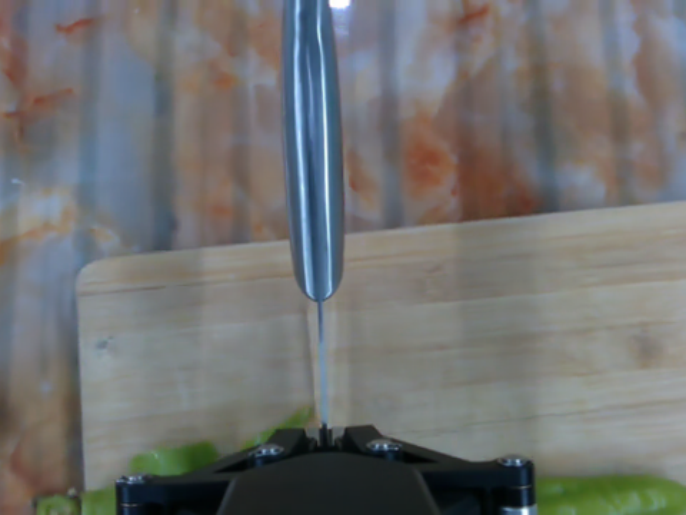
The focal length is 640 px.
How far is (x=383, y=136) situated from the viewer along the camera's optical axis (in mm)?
345

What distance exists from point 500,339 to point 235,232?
144mm

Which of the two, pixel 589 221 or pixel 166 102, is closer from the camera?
pixel 589 221

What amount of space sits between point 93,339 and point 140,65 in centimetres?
15.1

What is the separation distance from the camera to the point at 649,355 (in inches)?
12.04

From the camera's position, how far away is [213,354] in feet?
1.011

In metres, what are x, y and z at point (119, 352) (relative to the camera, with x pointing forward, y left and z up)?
(0.308, 0.107, -0.046)

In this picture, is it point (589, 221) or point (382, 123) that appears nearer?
point (589, 221)

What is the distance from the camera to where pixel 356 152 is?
344 millimetres

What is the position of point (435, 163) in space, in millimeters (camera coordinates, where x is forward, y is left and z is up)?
(342, -49, 49)

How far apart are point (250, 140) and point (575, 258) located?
0.577 ft

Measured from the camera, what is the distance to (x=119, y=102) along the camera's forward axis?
34.9 cm

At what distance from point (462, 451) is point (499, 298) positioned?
0.242 feet

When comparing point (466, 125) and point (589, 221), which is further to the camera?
point (466, 125)

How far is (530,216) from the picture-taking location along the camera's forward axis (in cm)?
31.9

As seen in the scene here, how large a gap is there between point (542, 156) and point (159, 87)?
208mm

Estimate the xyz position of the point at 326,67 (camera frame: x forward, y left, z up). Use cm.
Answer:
(16.4, 0.4, 4.8)

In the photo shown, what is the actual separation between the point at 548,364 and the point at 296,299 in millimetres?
123

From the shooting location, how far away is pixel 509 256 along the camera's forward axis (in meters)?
0.315

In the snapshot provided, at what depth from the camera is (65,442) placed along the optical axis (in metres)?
0.319

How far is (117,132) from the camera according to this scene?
13.64 inches

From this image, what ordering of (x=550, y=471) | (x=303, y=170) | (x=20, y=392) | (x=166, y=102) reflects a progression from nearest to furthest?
(x=303, y=170)
(x=550, y=471)
(x=20, y=392)
(x=166, y=102)

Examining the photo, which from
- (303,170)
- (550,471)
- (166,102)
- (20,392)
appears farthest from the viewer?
(166,102)
